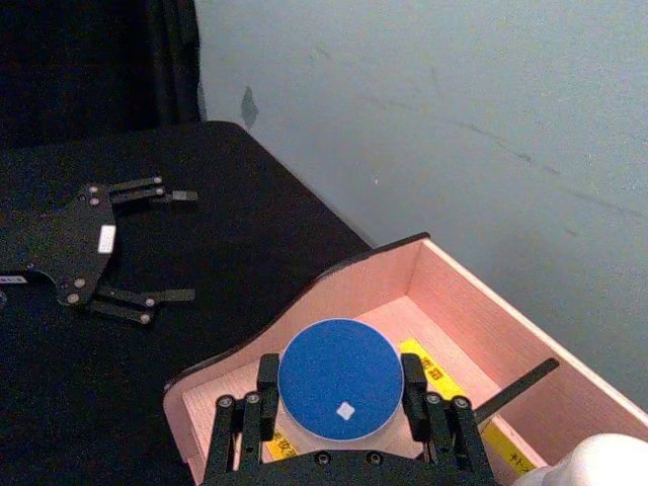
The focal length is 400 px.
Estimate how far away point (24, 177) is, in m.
0.552
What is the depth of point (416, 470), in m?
0.100
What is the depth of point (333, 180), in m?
0.526
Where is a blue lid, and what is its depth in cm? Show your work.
Pixel: (340, 372)
Edge pixels: (340, 319), (340, 439)
Apparent size = 439 − 319 = 120 px
True size ≈ 4.4 cm
Distance = focal length × true size ÷ apparent size = 400 × 4.4 ÷ 120 = 14.7 cm
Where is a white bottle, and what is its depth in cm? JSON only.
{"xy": [605, 460], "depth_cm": 10.7}
